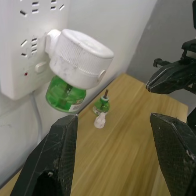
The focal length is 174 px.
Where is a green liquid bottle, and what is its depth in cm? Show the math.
Position in the image: (65, 94)
Opposite edges: (47, 88), (80, 104)
Size in the image = sqrt((80 - 47)**2 + (104 - 88)**2) = 37 px
Actual size ~ 4.0 cm
Depth = focal length * actual size / size in the image = 174 * 4.0 / 37 = 18.8 cm
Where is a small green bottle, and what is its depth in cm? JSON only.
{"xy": [102, 105], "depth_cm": 45.4}
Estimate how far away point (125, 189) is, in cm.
32.8
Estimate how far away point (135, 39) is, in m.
0.63
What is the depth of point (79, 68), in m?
0.16
